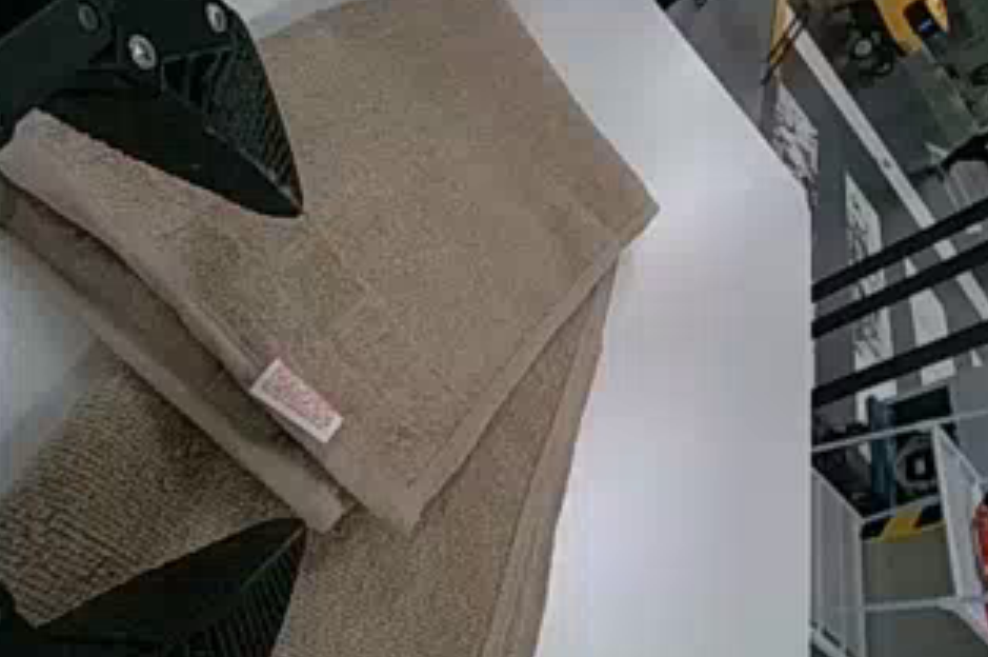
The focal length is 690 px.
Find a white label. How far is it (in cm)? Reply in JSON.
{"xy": [288, 396], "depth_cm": 21.1}
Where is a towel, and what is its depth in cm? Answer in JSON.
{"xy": [377, 311], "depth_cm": 25.7}
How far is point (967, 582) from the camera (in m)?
1.600
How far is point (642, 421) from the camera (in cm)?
37.5
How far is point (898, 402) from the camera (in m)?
2.606
